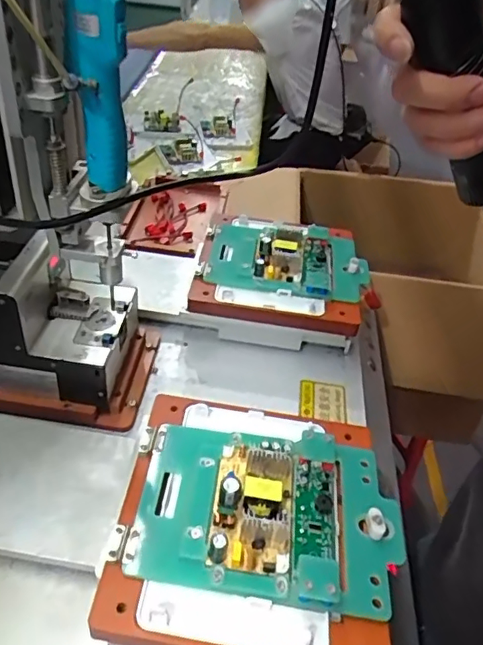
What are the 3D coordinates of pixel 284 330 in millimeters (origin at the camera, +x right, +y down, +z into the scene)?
(51, 9, 640)

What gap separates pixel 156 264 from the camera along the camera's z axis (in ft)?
2.46

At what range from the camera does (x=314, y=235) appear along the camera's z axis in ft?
2.36

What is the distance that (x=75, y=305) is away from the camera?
559 mm

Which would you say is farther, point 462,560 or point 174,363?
point 174,363

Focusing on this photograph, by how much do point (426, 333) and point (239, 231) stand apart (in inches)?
16.24

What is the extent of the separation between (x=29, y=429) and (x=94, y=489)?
0.09m

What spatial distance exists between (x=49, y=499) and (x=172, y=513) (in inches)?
4.83

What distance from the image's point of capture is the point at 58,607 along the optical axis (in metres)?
0.43

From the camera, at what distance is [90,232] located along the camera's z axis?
0.51 metres

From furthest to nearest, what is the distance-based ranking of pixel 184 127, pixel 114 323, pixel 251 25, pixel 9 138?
pixel 251 25, pixel 184 127, pixel 114 323, pixel 9 138

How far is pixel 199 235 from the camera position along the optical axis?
2.692ft

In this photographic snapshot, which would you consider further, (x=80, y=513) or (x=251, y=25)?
(x=251, y=25)

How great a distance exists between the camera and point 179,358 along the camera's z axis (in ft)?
2.11

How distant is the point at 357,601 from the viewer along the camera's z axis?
0.39 m

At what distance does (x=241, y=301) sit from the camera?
24.77 inches

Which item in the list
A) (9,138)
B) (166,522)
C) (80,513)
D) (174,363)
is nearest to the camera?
(9,138)

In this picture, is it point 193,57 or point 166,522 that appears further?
point 193,57

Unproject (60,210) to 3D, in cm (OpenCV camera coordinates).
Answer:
(-15.2, -9.4, 43.6)

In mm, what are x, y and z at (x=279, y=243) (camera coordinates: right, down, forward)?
(48, -100, 673)

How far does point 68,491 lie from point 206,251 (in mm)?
344

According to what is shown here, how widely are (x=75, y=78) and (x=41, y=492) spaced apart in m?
0.35

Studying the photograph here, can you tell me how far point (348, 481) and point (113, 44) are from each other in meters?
0.39
